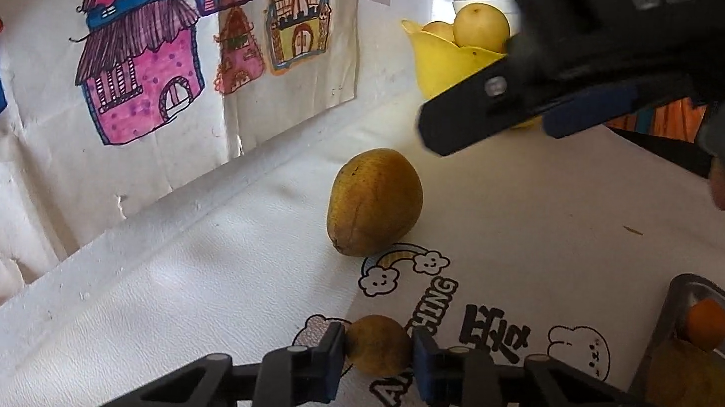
**Question:** Hey, how wide's the larger yellow-brown oval fruit at <372, 201> (millimeters)?
**Answer:** It measures about 53 millimetres.

**Question:** Estimate the true distance between the white printed tablecloth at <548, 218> and the larger yellow-brown oval fruit at <372, 201>. Give it in millimeters.
**Answer:** ~153 millimetres

**Question:** Between the small round brown-yellow fruit at <376, 344> and the metal tray at <674, 313>, how far is it (millimeters)?
**Answer:** Close to 193 millimetres.

**Question:** From the camera, how far is the larger yellow-brown oval fruit at <372, 201> (millimeters)?
**Answer:** 197 millimetres from the camera.

